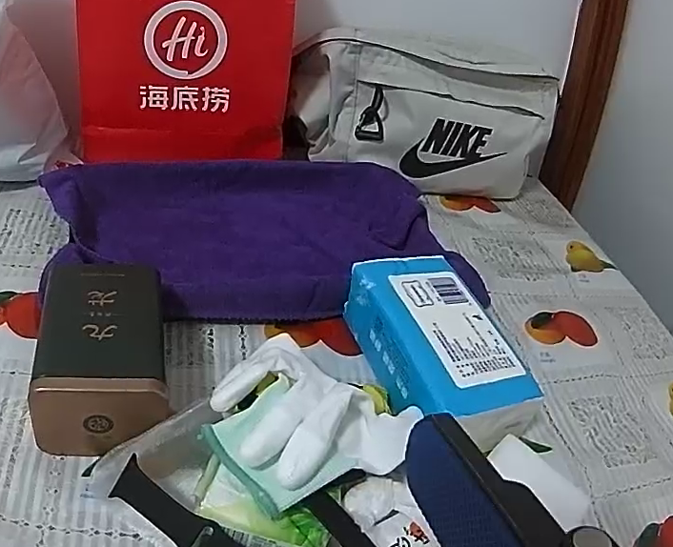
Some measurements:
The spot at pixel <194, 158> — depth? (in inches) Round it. 25 inches
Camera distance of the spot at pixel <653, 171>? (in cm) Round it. 75 centimeters
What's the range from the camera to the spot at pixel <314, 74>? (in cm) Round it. 66 centimeters
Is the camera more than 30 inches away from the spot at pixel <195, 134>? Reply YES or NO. NO
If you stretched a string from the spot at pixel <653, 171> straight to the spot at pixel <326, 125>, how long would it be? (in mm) 487 millimeters
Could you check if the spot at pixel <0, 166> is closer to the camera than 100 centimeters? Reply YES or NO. YES
